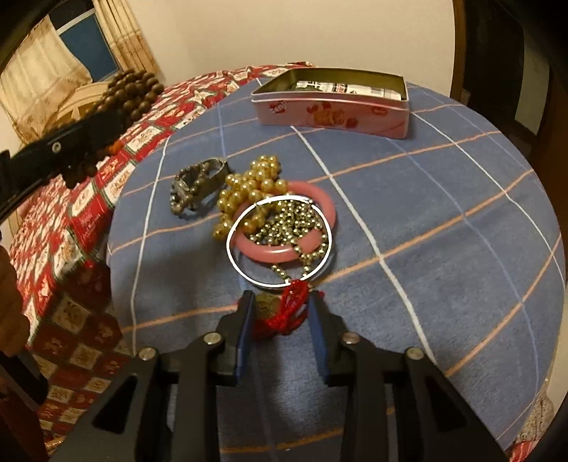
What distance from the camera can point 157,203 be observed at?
206 mm

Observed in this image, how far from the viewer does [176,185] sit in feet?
0.605

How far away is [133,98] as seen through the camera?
7.9cm

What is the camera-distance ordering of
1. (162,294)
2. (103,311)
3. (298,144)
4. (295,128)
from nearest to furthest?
(162,294)
(298,144)
(295,128)
(103,311)

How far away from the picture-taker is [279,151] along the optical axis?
8.62 inches

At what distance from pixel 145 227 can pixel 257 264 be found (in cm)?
12.8

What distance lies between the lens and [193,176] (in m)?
0.199

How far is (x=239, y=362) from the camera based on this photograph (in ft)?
0.227

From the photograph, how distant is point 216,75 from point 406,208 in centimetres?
83.0

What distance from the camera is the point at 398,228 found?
0.139 m

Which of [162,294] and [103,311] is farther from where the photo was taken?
[103,311]

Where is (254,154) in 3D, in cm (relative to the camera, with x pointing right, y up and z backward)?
(-2.5, 9.8, -22.6)

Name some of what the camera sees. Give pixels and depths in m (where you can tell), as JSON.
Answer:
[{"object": "pink bangle", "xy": [284, 249]}, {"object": "thin silver bangle", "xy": [229, 250]}, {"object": "gold coin", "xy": [268, 307], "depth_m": 0.121}, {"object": "tin", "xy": [334, 106], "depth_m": 0.204}]

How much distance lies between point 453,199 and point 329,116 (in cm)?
16.3

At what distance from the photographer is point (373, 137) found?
0.207m

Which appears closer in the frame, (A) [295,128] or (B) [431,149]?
(B) [431,149]

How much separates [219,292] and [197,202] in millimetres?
94

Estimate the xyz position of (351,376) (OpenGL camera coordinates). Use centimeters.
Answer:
(2.5, -4.6, -6.1)
